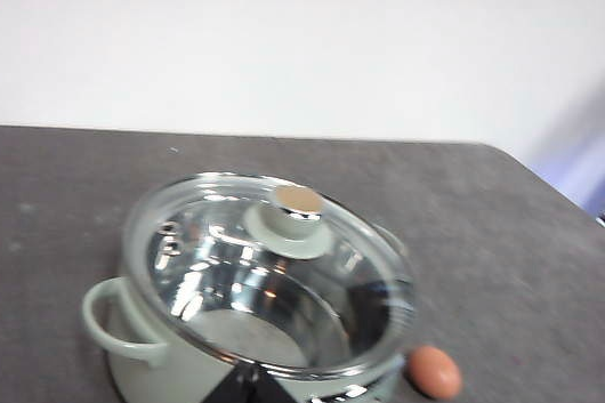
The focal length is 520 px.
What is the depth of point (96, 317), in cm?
34.9
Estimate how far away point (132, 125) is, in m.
0.810
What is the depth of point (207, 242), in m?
0.485
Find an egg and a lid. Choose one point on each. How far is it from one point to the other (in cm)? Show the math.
Egg: pixel (435, 373), depth: about 50.8 cm
Lid: pixel (268, 275), depth: about 52.4 cm
Offset across the image: about 18.8 cm
Depth offset = 52.4 - 50.8 = 1.6 cm
Straight-line distance = sqrt(offset across the image^2 + depth offset^2) = sqrt(18.8^2 + 1.6^2) = 18.9 cm
